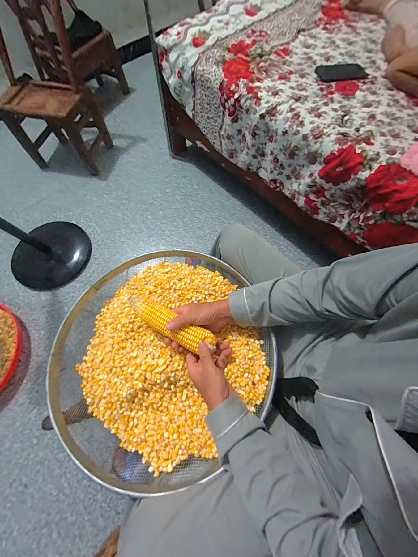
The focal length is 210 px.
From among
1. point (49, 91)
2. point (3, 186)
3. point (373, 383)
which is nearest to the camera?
point (373, 383)

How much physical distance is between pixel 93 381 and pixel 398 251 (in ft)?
2.122

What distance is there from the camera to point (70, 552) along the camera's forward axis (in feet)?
2.160

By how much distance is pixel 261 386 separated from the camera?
45.4 centimetres

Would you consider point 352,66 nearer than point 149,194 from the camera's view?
Yes

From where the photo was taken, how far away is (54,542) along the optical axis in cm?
66.4

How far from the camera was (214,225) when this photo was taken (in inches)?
42.97

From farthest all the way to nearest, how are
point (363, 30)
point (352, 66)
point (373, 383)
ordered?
1. point (363, 30)
2. point (352, 66)
3. point (373, 383)

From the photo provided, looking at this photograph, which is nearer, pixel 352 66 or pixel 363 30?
pixel 352 66

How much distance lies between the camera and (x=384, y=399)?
226mm

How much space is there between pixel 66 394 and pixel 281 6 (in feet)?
5.650

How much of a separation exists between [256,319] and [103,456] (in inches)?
30.57

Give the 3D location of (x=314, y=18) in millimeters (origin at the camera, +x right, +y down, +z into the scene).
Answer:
(414, -1020, 834)

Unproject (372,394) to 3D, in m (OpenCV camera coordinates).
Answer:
(0.184, 0.130, 0.239)

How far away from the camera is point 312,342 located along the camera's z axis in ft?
1.471

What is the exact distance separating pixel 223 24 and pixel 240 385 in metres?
1.239

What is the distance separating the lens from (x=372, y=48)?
797mm

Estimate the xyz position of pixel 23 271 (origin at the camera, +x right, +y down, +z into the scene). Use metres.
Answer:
(-0.874, -0.034, 1.002)

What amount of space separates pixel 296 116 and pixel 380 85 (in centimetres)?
33.2

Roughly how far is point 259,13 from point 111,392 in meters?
1.414

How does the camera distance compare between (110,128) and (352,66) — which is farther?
(110,128)

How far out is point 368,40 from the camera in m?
0.804

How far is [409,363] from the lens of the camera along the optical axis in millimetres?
215
